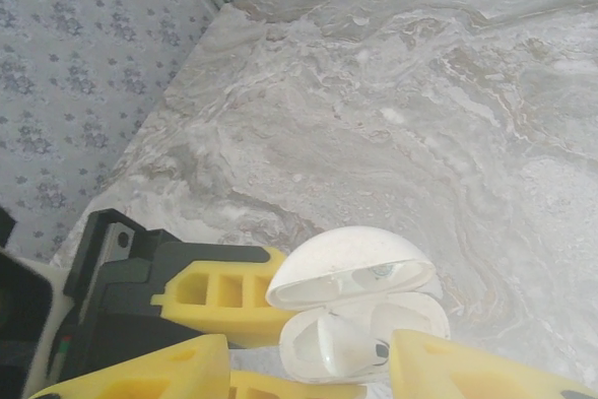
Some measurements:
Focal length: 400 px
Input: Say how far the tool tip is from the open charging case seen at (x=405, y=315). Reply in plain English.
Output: The straight-line distance between the gripper tips and the open charging case seen at (x=405, y=315) is 0.032 m.
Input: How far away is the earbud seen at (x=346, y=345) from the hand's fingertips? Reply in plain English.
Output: The earbud seen at (x=346, y=345) is located 0.011 m from the end effector's fingertips.
